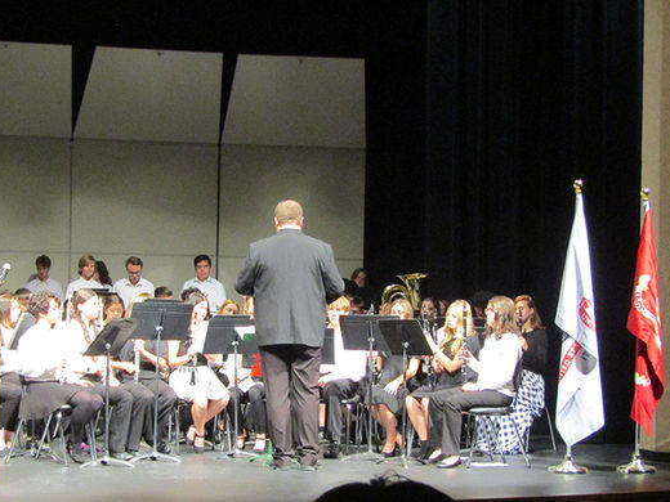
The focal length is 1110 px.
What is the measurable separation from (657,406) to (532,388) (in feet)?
3.23

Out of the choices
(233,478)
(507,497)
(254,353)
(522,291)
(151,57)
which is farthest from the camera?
(151,57)

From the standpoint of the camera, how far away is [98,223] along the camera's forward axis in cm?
1351

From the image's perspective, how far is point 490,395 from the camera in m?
7.08

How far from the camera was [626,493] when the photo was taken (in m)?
4.97

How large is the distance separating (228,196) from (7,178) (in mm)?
2687

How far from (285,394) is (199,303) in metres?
1.92

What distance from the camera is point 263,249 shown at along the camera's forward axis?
6.53m

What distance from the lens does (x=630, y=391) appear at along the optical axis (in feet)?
28.0

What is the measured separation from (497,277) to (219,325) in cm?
306

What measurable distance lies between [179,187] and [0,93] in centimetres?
240

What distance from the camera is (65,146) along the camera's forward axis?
13496 millimetres

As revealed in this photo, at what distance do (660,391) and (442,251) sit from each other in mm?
3441

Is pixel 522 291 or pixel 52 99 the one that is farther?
pixel 52 99

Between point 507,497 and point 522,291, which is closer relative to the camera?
point 507,497

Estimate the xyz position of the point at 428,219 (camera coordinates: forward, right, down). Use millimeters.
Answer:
(10070, 842, -285)

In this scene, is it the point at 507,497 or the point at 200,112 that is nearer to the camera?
the point at 507,497

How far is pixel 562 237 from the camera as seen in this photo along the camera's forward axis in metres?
9.17

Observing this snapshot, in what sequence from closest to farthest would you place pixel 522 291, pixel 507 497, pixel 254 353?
1. pixel 507 497
2. pixel 254 353
3. pixel 522 291

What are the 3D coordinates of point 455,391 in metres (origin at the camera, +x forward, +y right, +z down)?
(7.20, 0.78, 0.91)

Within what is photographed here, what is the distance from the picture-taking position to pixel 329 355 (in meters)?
7.65

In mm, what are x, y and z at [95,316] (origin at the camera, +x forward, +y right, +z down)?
(7200, -1551, 422)

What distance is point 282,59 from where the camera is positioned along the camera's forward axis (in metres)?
13.0
